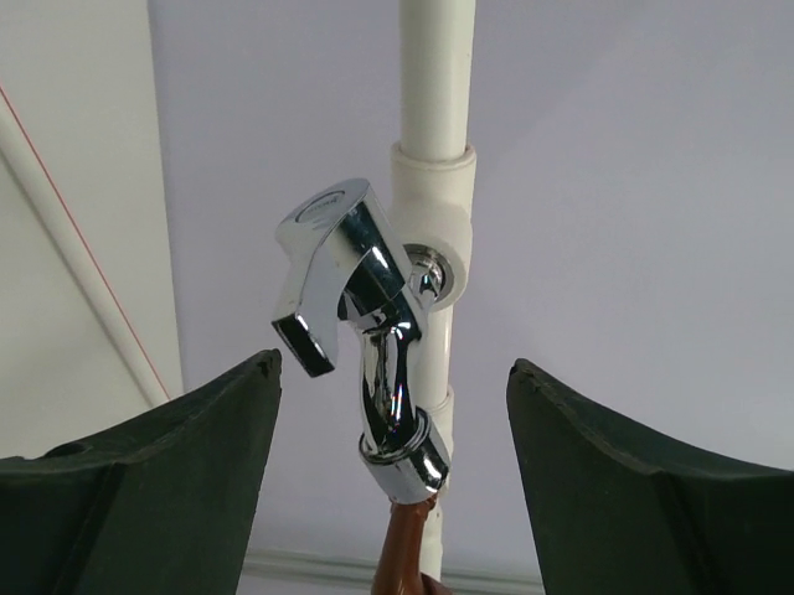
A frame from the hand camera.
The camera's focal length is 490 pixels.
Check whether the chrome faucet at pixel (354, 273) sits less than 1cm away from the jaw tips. no
